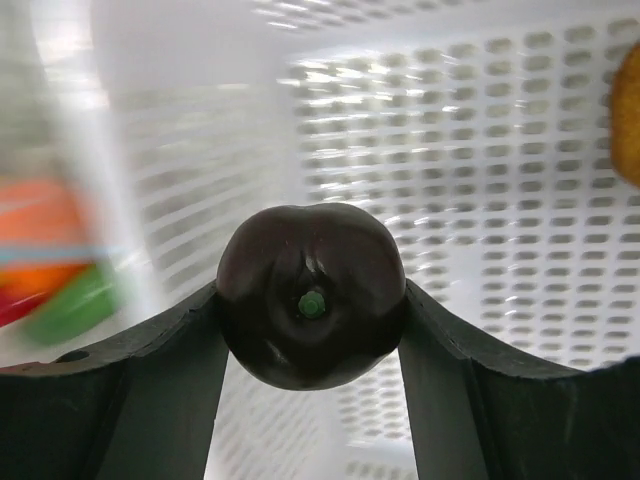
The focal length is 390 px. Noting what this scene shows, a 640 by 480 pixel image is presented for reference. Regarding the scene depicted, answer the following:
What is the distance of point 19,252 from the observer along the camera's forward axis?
233mm

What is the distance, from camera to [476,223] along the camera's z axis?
20.9 centimetres

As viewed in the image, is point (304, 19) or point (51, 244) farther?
point (51, 244)

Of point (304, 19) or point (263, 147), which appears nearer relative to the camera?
point (304, 19)

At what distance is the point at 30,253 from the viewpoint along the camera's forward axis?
9.26 inches

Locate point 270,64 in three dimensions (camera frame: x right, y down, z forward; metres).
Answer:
(-0.029, -0.089, 0.201)

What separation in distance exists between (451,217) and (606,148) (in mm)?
76

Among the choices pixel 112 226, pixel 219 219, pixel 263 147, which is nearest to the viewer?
pixel 112 226

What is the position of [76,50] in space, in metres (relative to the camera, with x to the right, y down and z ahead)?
(-0.080, -0.060, 0.123)

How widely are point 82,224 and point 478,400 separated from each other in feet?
0.862

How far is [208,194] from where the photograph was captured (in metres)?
0.184

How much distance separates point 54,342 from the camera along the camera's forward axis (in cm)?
26.1

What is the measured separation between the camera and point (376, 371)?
26.5 cm

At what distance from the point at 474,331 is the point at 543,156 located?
13.3 cm

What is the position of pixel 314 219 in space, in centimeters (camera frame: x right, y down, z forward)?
(-0.4, -0.6, 11.8)

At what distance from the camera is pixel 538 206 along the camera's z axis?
0.646ft

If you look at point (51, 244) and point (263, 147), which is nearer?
point (263, 147)

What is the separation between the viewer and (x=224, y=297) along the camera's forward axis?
11.8cm

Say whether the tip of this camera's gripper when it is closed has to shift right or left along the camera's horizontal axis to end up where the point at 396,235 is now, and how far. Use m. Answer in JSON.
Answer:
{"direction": "right", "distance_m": 0.044}

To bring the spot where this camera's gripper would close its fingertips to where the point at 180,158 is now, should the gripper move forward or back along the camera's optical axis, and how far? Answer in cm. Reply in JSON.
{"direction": "forward", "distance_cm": 1.9}

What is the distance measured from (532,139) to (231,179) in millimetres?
147

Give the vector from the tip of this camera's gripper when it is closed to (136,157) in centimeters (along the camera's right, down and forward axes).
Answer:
(-6.8, -4.9, 0.1)

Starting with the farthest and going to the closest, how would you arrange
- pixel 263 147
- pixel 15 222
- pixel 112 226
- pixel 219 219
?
pixel 15 222, pixel 263 147, pixel 219 219, pixel 112 226

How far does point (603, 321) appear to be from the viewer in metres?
0.210

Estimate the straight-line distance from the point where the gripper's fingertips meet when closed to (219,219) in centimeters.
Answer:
6.9

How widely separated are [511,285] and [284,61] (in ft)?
0.565

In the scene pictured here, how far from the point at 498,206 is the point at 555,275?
0.049 metres
